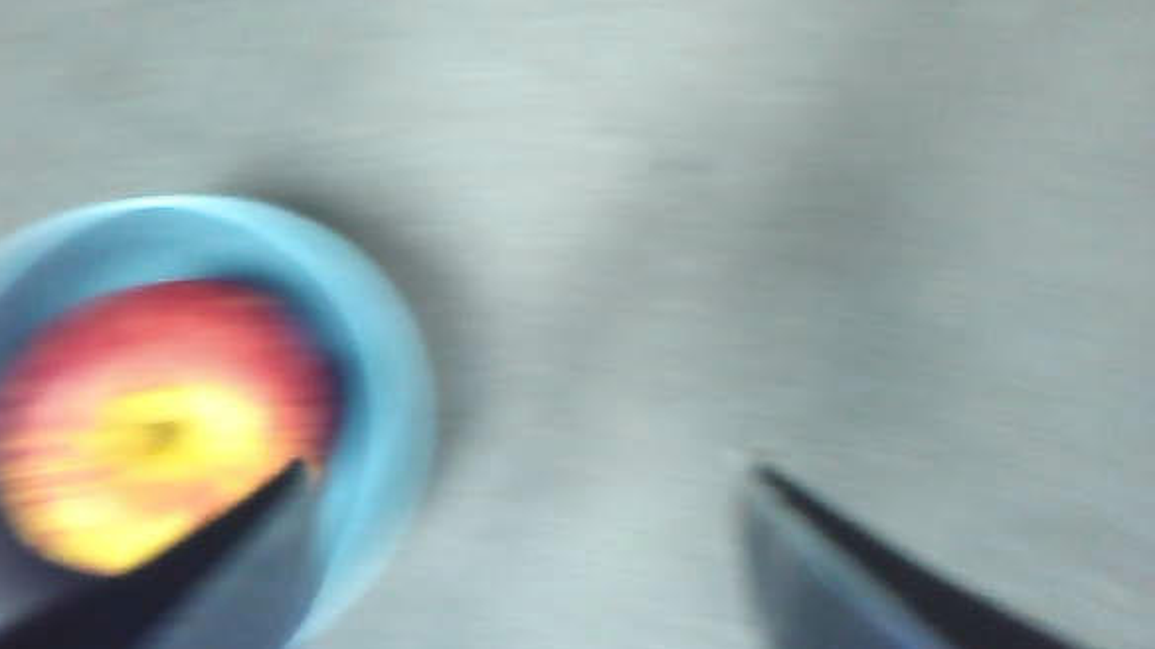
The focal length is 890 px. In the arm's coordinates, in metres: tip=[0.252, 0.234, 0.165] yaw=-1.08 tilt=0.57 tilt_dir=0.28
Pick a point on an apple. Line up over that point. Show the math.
Apple: pixel (159, 424)
Going straight down, the gripper lands at: (468, 477)
Error right in the image ≈ -0.079 m
Error up in the image ≈ 0.012 m
Image right, in the arm's axes = (cos(yaw), sin(yaw)) = (cos(-1.08), sin(-1.08)) = (0.471, -0.882)
Image up, in the arm's axes = (-sin(yaw), cos(yaw)) = (0.882, 0.471)
Move = error right × image right + error up × image up = -0.079 × (0.471, -0.882) + 0.012 × (0.882, 0.471) = (-0.027, 0.075) m
Goal = tip + move = (0.252, 0.234) + (-0.027, 0.075) = (0.225, 0.309) m
Length of the move = √((-0.027)² + 0.075²) = 0.080 m
Lined up before moving (within 0.02 m)? 0.080 ≥ 0.02, so no
